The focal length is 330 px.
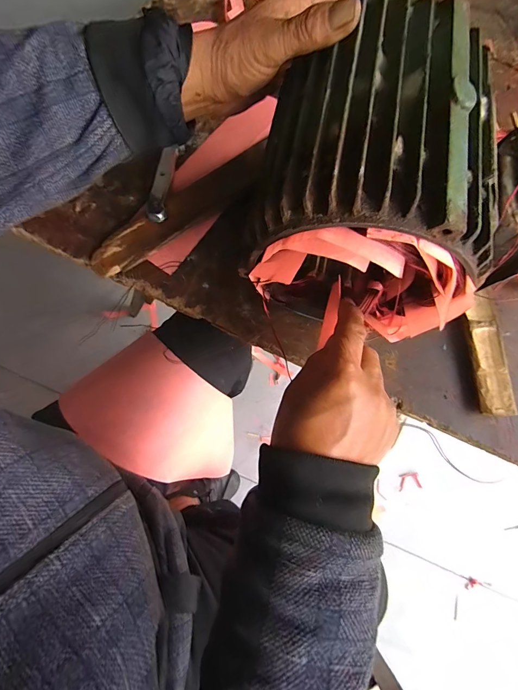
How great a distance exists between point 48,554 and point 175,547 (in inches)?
8.08

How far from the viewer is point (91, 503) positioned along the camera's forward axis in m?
0.233

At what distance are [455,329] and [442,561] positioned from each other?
82.2 centimetres

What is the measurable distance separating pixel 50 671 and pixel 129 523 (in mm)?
80

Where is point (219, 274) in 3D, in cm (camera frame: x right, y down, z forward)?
(-4.4, -8.1, 36.4)

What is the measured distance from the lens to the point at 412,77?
8.21 inches

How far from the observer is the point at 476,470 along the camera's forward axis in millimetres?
926

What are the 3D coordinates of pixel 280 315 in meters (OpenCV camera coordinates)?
(0.024, -0.034, 0.356)

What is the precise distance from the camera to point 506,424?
0.326 meters

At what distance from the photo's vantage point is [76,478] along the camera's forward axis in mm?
237

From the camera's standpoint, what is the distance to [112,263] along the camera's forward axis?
0.353 meters

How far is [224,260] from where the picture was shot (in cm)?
36.4

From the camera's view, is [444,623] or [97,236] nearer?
[97,236]

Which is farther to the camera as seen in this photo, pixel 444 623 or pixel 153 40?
pixel 444 623

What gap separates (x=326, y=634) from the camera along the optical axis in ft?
0.651

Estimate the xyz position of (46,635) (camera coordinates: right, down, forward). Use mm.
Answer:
(-113, 153, 183)

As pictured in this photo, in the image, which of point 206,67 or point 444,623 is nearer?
point 206,67

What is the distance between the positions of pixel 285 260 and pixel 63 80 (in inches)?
8.08

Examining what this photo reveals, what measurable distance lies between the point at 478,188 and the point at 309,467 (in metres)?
0.205

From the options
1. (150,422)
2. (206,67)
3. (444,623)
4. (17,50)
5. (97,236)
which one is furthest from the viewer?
(444,623)

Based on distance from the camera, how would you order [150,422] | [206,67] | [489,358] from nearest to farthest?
1. [206,67]
2. [489,358]
3. [150,422]

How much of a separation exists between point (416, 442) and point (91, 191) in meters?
0.918

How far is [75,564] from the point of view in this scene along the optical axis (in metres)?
0.211
